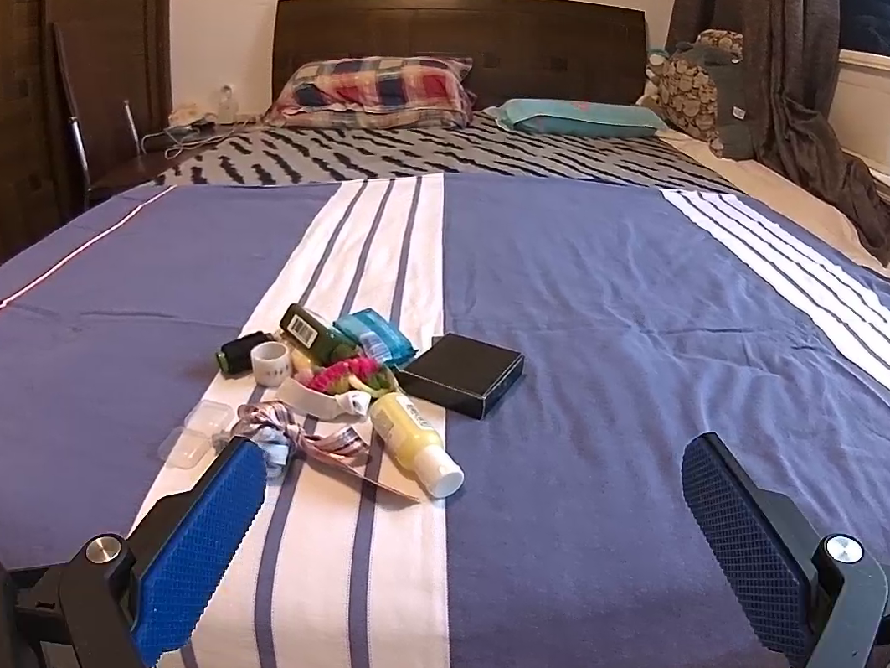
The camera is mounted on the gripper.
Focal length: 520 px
If the arm carries something sideways from the yellow bottle located at 414,438 to the white tape roll, which direction does it move across the picture, left or right?
left
Should someone behind the camera, looking the same way, grab the white tape roll with their right or left hand if they want to reach across their body?
right
